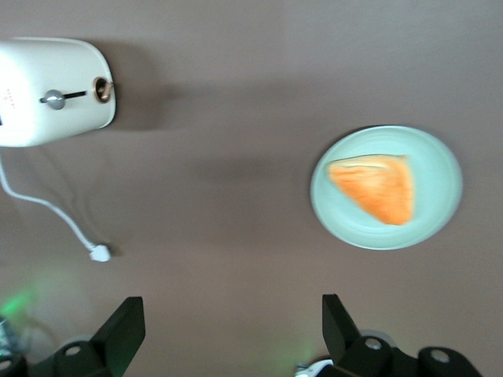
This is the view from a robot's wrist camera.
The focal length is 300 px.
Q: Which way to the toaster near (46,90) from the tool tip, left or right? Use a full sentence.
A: To line up with the toaster near (46,90), the gripper must shift left.
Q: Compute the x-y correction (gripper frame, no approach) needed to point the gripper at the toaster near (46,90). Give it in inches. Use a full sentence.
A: The in-plane displacement from the gripper axis to the toaster near (46,90) amounts to 9.9in to the left and 5.8in up.
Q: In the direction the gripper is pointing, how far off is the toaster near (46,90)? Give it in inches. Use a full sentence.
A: Depth-wise, along the approach, the toaster near (46,90) lies in front of the fingers by 9.3in.
